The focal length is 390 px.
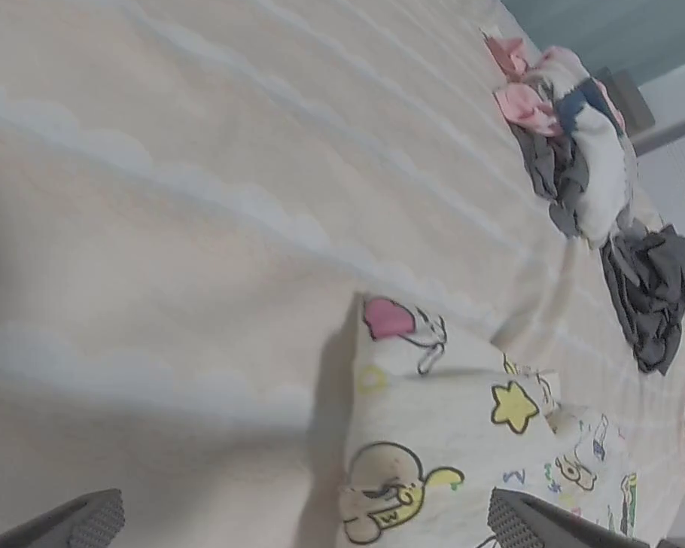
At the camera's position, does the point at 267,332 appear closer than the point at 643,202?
Yes

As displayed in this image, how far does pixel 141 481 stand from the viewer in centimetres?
9.5

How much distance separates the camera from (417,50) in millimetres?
343

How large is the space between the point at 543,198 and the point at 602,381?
230mm

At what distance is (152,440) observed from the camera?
102 millimetres

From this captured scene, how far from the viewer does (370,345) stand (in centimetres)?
14.8

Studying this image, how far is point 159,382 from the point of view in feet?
0.36

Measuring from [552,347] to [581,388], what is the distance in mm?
87

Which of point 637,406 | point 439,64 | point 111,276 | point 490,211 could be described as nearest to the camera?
point 111,276

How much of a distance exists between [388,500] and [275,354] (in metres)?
0.07

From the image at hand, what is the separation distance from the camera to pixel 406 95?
0.29 meters

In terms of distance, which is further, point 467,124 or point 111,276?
point 467,124

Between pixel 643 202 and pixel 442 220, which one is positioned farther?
pixel 643 202

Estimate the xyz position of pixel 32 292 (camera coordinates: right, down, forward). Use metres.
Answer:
(-0.090, 0.004, 0.093)

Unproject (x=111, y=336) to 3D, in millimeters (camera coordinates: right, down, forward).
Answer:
(-70, 18, 105)

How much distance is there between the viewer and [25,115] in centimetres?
10.7

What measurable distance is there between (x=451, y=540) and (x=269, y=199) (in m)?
0.15

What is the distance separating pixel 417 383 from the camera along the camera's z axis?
0.465 feet

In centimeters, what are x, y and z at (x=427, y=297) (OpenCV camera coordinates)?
(4.8, 1.3, 21.9)

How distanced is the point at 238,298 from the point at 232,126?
8.1 centimetres

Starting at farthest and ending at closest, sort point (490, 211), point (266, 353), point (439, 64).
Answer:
point (439, 64) → point (490, 211) → point (266, 353)

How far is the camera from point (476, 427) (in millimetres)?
136

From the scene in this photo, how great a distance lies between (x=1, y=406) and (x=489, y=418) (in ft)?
0.53
